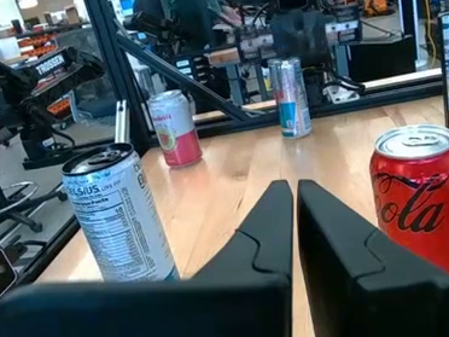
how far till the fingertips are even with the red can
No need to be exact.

Around 0.13 m

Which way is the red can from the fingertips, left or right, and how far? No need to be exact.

Right: 0.10 m

